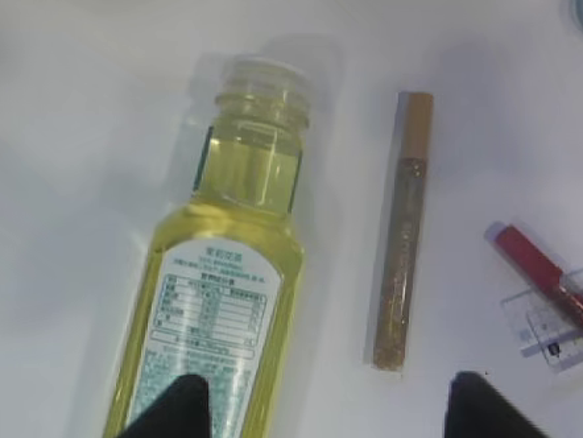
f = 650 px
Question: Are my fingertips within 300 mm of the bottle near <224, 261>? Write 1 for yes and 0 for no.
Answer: 1

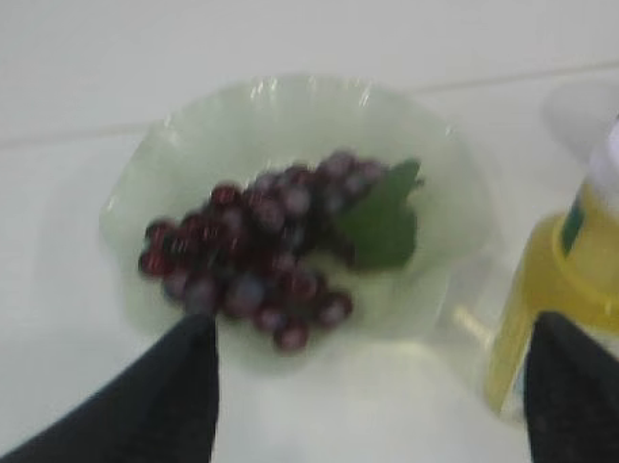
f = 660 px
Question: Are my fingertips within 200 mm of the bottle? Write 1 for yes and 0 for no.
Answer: 1

